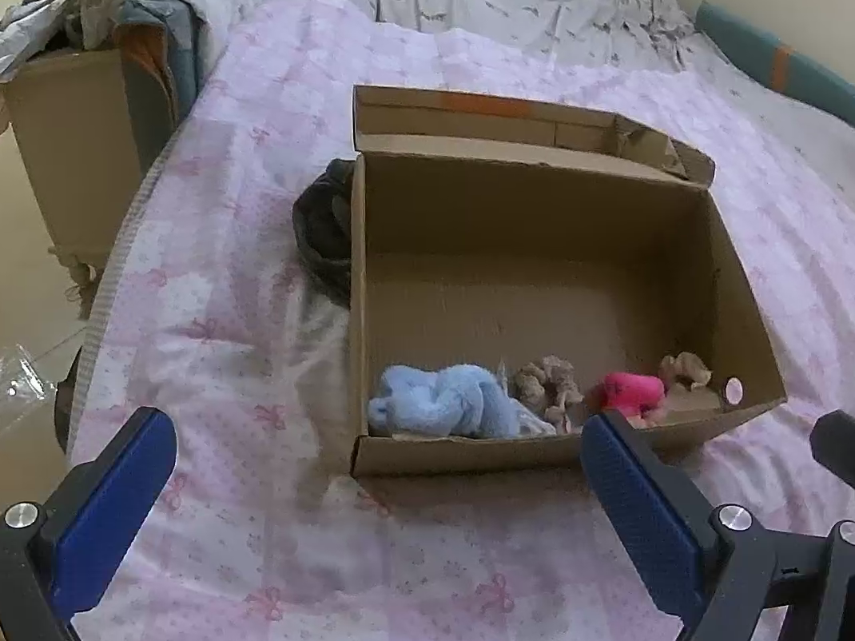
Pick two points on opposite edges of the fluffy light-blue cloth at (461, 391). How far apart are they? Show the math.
Actual size: about 3.4 cm
Edges: (461, 364), (461, 435)
Apparent size = 435 - 364 = 71 px
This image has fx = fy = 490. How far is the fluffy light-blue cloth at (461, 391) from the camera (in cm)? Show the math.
Distance = focal length * actual size / apparent size = 490 * 3.4 / 71 = 23.5 cm
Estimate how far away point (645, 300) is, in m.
0.39
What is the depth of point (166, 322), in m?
0.35
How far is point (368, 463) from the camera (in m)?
0.25
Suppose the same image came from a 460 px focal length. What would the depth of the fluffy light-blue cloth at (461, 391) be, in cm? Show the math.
Distance = focal length * actual size / apparent size = 460 * 3.4 / 71 = 22.0 cm
